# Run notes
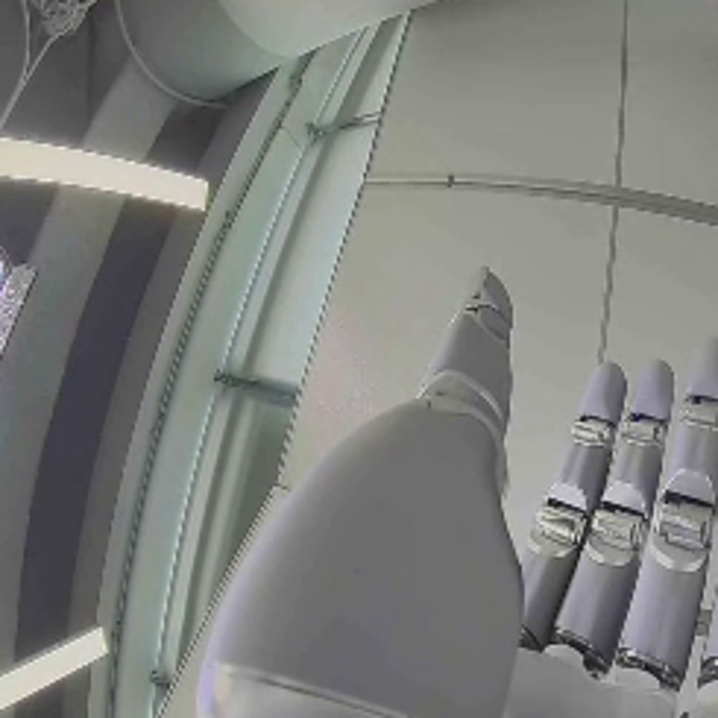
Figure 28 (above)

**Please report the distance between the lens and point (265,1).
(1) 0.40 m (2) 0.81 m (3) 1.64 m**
3

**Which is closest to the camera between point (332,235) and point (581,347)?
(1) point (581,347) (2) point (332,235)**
1

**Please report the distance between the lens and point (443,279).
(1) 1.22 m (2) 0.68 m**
1

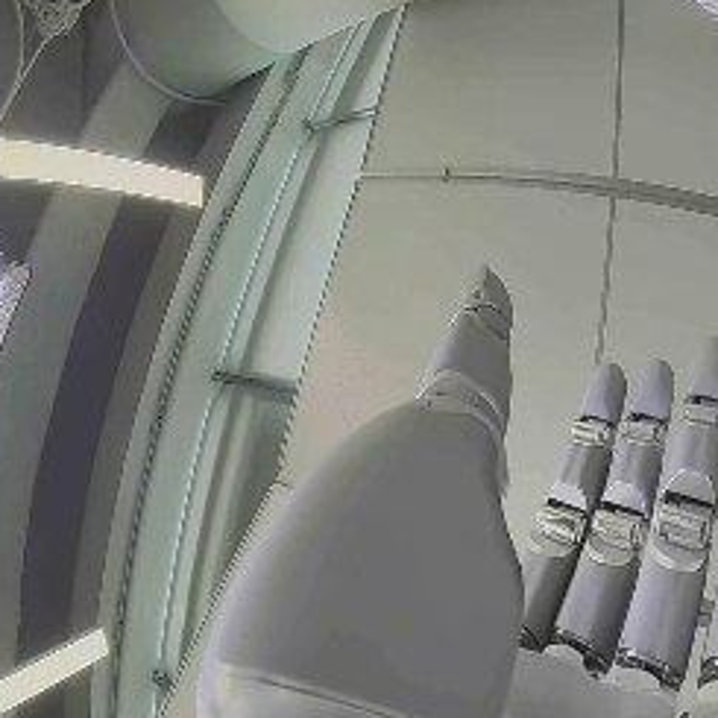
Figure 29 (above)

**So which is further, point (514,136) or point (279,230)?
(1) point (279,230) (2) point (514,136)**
1

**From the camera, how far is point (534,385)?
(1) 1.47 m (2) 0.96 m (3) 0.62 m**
2

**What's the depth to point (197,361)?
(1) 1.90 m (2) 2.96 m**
1

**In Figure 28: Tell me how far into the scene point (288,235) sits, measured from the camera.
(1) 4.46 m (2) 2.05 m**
2

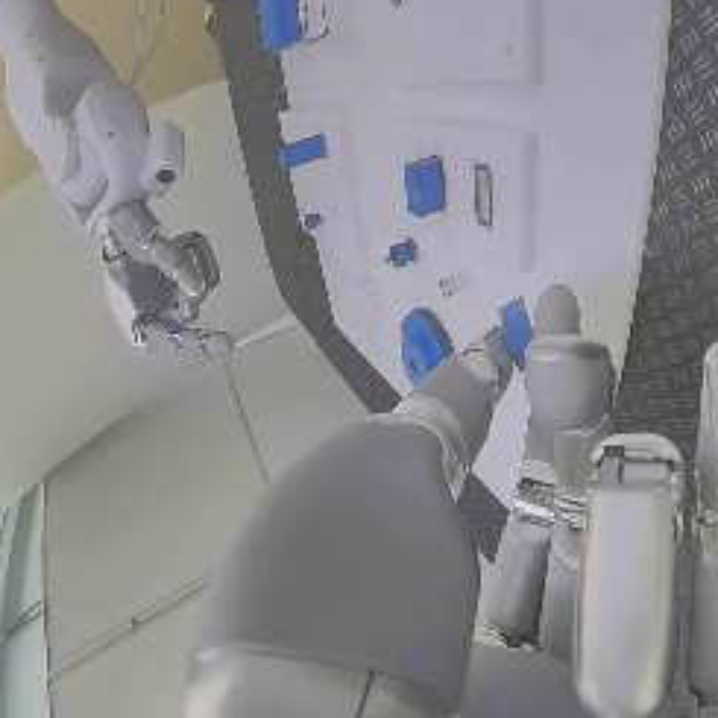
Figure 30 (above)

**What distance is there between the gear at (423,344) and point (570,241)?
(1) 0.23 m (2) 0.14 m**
2

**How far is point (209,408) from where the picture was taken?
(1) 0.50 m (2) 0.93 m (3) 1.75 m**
3

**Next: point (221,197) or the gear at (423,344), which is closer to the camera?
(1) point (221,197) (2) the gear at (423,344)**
2

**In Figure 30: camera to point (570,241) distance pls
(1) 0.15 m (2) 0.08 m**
1

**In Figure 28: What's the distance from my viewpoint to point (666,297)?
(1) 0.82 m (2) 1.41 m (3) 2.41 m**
1

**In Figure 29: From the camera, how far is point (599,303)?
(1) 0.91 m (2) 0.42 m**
1

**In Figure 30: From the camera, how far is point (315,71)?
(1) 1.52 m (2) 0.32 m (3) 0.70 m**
2

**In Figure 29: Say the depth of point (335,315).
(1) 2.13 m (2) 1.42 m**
2

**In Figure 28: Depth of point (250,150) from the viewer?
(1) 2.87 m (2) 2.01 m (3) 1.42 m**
2

